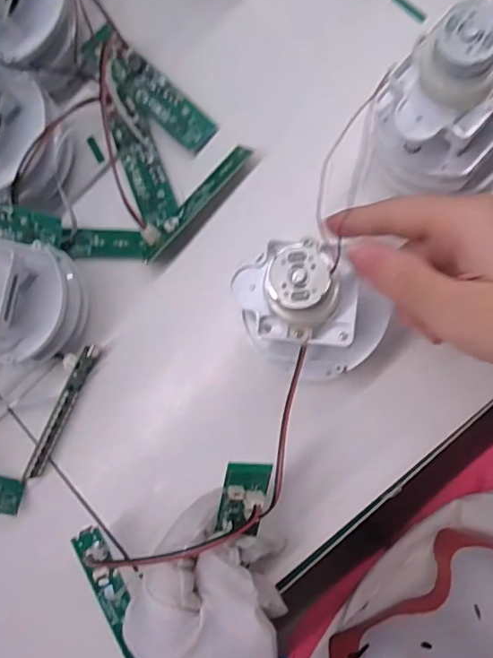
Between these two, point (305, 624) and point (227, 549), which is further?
point (305, 624)

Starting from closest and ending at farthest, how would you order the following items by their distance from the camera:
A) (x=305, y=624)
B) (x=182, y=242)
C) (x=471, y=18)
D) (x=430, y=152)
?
(x=471, y=18) → (x=430, y=152) → (x=182, y=242) → (x=305, y=624)

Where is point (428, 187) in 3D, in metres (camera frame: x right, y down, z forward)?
(0.089, -0.067, 0.253)

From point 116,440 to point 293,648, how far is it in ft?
0.934

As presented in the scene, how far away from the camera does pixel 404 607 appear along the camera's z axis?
0.354 m

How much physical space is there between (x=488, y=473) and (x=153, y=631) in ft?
1.042

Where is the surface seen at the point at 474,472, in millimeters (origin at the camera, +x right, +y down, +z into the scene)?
(193, 123, 413)

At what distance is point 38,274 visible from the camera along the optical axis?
277 millimetres

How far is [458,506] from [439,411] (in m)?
0.126

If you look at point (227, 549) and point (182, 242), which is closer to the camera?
point (227, 549)

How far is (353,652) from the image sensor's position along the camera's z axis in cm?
33.0

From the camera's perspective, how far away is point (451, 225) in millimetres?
196

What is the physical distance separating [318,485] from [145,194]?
7.46 inches

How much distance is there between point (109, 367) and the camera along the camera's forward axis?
0.992 feet

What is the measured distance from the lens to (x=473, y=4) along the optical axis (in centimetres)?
19.9

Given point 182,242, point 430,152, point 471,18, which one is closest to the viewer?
point 471,18

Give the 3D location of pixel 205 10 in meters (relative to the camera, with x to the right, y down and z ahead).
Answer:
(-0.025, -0.204, 0.360)

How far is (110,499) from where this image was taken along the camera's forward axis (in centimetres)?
30.2

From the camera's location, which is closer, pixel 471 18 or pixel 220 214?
pixel 471 18

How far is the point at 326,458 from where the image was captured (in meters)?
0.268

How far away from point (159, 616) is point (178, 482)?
11.2 cm

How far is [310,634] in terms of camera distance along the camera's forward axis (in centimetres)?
43.3

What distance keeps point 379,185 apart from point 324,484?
154 millimetres
